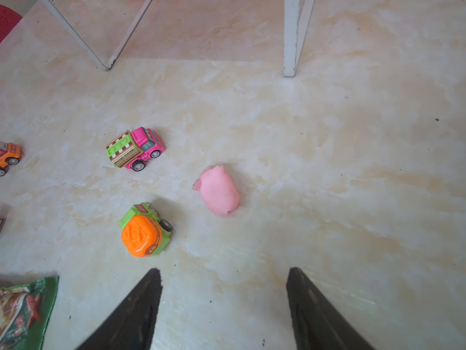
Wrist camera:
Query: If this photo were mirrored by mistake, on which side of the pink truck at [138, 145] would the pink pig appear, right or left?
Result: Left.
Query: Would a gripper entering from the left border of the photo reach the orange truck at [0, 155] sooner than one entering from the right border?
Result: Yes.
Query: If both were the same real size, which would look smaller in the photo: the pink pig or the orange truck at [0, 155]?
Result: The orange truck.
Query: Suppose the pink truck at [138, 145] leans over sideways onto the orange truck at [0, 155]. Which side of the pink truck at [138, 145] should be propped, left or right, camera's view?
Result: Left.
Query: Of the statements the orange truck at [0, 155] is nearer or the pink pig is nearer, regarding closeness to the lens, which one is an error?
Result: The orange truck is nearer.
